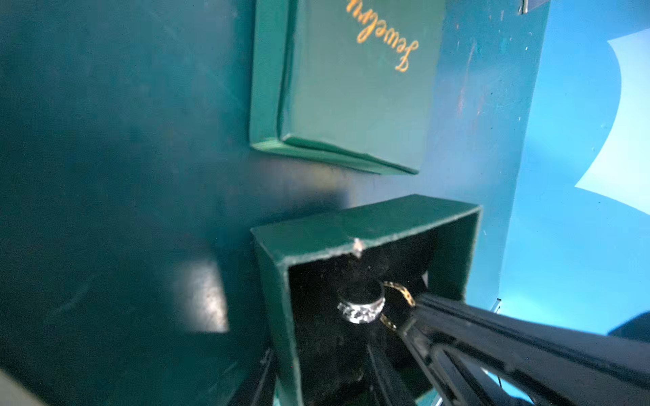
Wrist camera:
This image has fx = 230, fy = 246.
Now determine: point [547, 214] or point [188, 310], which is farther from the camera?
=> point [547, 214]
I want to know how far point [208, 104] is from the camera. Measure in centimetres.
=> 6.4 cm
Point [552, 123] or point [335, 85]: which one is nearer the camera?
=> point [335, 85]
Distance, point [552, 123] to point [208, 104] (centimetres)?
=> 53.7 cm
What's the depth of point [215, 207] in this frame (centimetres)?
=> 7.0 cm
